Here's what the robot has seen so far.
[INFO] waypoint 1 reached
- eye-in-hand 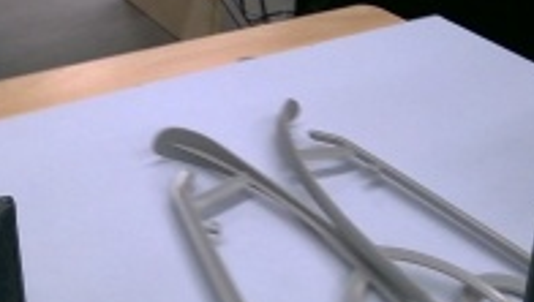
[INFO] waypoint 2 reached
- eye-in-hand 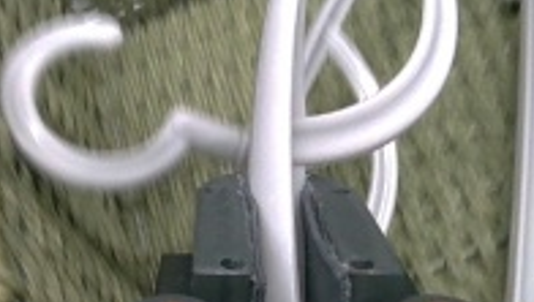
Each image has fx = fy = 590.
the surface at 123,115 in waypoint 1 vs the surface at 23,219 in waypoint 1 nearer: The surface at 23,219 in waypoint 1.
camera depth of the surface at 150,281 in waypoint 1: 0.330 metres.
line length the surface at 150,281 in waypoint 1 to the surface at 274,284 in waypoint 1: 0.071 metres.
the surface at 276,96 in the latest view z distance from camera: 0.098 metres.
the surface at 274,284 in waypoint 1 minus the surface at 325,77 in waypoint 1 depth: -0.221 metres.
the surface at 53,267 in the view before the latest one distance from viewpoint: 0.327 metres.
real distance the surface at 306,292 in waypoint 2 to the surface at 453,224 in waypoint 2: 0.158 metres.
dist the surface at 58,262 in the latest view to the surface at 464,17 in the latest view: 0.206 metres.
